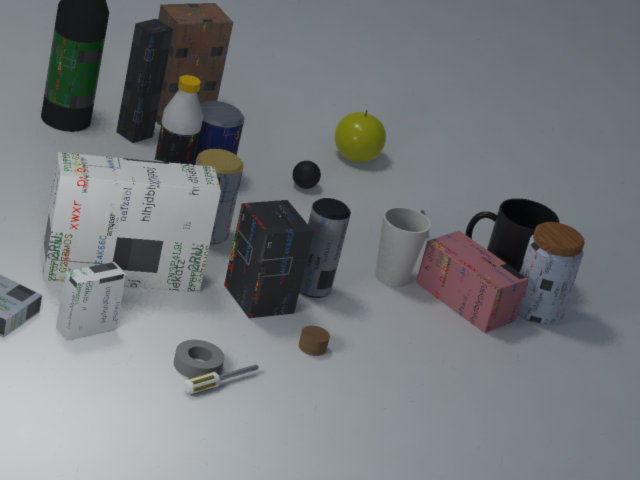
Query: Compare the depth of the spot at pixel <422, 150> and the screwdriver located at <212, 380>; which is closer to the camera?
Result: The screwdriver located at <212, 380>
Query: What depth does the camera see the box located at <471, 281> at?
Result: Approximately 2.73 m
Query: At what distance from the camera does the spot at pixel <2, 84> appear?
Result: Approximately 3.06 m
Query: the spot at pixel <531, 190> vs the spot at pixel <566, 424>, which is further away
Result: The spot at pixel <531, 190>
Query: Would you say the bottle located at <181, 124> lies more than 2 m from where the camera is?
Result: Yes
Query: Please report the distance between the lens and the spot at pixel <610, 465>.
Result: Approximately 2.53 m
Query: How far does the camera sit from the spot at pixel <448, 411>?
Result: Approximately 2.55 m
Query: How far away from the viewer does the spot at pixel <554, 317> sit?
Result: Approximately 2.78 m
